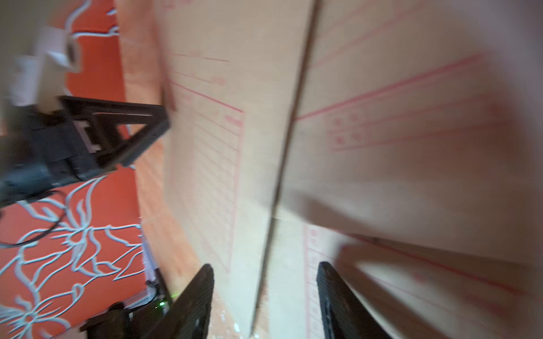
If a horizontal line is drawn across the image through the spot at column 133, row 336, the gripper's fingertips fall above it.
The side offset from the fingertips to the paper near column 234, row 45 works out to 2.0 cm to the left.
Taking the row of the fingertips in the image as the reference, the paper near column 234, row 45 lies above it.
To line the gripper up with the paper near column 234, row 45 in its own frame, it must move 9.7 cm up.
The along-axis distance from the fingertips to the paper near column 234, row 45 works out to 7.4 cm.
